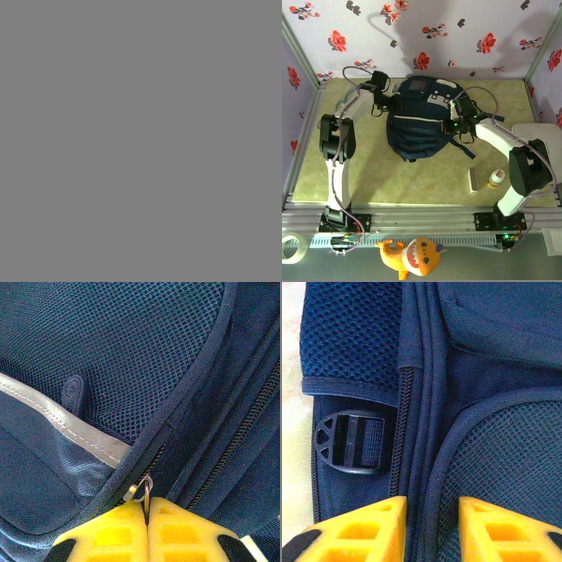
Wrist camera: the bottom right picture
### how far away is the student bag @ (523, 457) from the black strap buckle @ (348, 442)
[cm] Round it.
Approx. 8 centimeters.

### In this picture, how far from the camera is point (471, 348)? [cm] Round it.
Approx. 11 centimeters.

### Between point (530, 322) and point (354, 506), how far is it? [cm] Round it.
Approx. 13 centimeters.

### dist point (477, 540) to point (499, 302)? [cm] Round it.
Approx. 10 centimeters.

### please estimate depth for the black strap buckle @ (348, 442)
[cm] Round it.
Approx. 11 centimeters.

